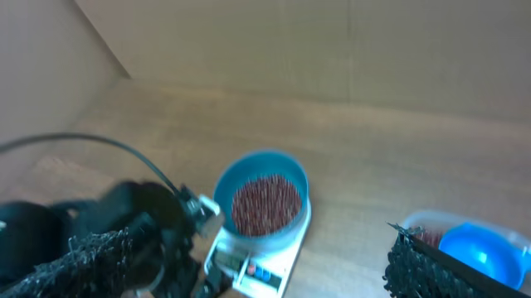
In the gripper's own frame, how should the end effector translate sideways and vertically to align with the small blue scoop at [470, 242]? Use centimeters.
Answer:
29.4 centimeters right, 21.0 centimeters down
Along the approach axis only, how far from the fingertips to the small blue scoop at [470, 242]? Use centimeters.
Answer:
21.9 centimeters
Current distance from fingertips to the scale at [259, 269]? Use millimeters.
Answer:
404 millimeters
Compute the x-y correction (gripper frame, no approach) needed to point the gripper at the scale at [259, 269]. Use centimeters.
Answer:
0.9 centimeters left, 31.0 centimeters down
